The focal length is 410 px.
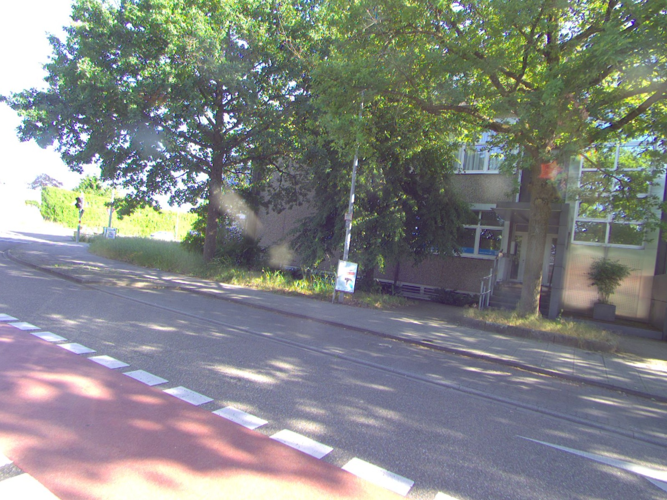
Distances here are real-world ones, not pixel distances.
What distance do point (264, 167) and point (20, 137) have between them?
13253mm

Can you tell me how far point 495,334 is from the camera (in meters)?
9.76

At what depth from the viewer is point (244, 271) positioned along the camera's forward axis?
15.7 metres

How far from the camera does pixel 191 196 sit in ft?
68.2

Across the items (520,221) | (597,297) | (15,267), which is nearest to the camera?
(15,267)

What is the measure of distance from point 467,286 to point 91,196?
65.4 meters

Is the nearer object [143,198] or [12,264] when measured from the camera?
[12,264]

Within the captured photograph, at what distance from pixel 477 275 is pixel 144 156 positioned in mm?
14974

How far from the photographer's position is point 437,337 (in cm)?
878

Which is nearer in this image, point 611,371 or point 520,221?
point 611,371

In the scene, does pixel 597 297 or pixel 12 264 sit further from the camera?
pixel 597 297

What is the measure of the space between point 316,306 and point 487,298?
7.44 metres

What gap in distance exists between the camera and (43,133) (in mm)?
13758

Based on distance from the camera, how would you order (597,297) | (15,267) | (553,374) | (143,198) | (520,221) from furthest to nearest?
(143,198) → (520,221) → (597,297) → (15,267) → (553,374)

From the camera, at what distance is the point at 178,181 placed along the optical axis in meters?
18.9

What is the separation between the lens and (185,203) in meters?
20.9

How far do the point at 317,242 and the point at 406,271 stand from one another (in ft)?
24.2

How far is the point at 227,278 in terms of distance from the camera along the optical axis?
14.5 metres

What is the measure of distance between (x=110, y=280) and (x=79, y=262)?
4.94 m

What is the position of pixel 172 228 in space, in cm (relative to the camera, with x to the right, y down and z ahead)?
(-3108, -398, 7925)

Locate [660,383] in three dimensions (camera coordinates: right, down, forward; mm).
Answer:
(5539, 2182, 6983)

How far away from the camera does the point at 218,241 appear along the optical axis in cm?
1836

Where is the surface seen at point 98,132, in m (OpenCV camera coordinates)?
(-8.68, -4.19, 15.24)
